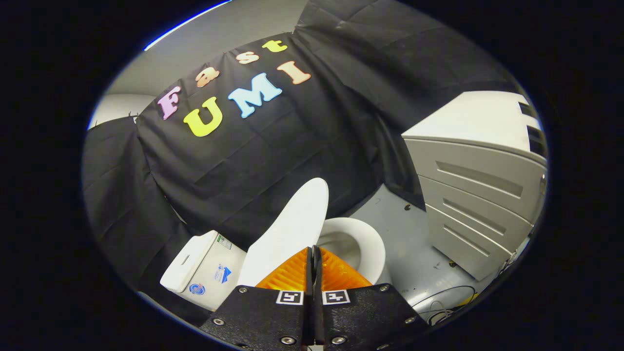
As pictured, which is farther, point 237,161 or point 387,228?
point 237,161

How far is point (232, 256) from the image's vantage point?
16.15 inches

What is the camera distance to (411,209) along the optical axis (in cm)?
78.5

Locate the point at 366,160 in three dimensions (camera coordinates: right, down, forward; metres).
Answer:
(0.392, -0.195, 1.210)

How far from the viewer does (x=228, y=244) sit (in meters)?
0.441

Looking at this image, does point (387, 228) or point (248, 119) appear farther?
point (248, 119)

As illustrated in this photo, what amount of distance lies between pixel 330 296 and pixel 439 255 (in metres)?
0.662

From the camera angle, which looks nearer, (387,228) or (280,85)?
(387,228)

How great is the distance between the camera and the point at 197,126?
36.70 inches

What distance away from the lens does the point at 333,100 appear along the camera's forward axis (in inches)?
41.21

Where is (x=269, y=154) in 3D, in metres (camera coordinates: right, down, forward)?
(-0.331, -0.222, 1.059)

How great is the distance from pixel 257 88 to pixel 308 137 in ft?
2.047

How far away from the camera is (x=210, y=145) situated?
97.8 centimetres

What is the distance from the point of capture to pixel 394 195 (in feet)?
3.215

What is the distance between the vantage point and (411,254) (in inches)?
20.80

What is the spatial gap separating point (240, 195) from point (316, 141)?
70.8cm

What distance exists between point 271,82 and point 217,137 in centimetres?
64.5

